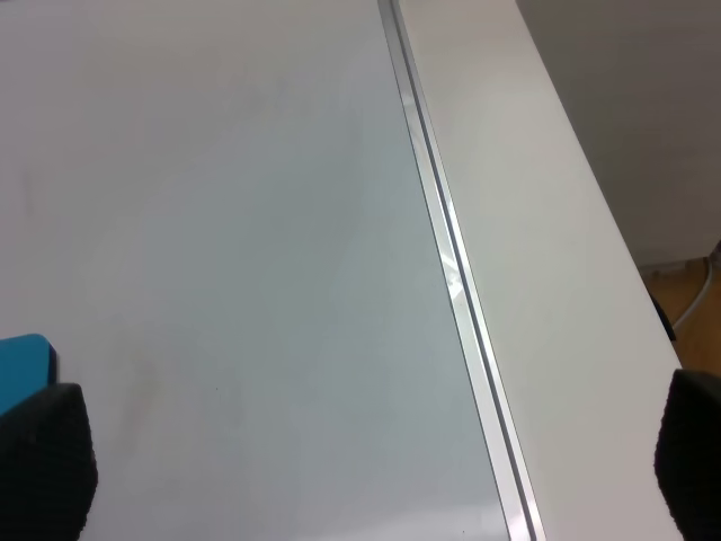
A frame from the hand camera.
### How far the fingers are from the eraser near (x=23, y=358)?
Something like 0.356 metres.

### How far the fingers are from the board near (x=227, y=225)?
Something like 0.376 metres.

